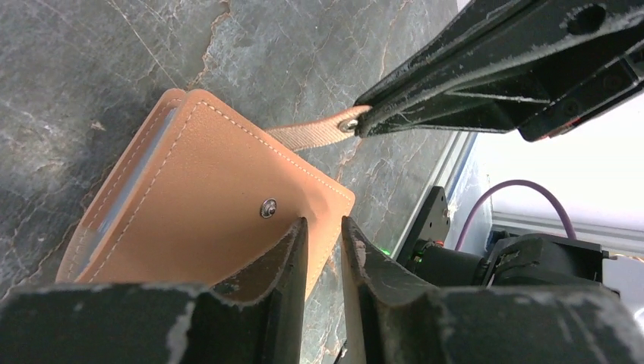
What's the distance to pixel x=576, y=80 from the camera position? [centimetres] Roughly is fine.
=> Close to 12 cm.
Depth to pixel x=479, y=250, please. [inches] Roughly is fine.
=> It's roughly 22 in from the lens.
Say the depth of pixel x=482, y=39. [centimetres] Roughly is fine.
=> Estimated at 11 cm.
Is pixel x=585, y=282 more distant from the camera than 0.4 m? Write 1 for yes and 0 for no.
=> 0
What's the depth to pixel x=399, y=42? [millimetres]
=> Maybe 277 mm.
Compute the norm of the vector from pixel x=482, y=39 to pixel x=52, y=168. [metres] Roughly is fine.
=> roughly 0.15 m
